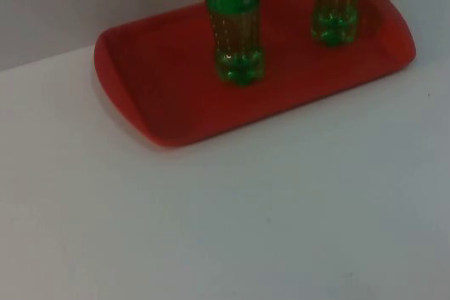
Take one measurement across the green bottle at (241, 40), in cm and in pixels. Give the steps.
Physical size ≈ 5.1 cm
Endpoints: (215, 43), (259, 39)
Size in the image = √((259 − 215)² + (43 − 39)²) = 44 px
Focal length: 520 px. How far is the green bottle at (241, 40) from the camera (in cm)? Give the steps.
Distance from the camera = focal length × physical size ÷ size in the image = 520 × 5.1 ÷ 44 = 60.3 cm
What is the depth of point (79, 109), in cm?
62.2
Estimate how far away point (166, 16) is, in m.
0.718
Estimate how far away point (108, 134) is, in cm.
59.1
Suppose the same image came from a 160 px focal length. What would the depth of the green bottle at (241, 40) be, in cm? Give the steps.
Distance from the camera = focal length × physical size ÷ size in the image = 160 × 5.1 ÷ 44 = 18.5 cm
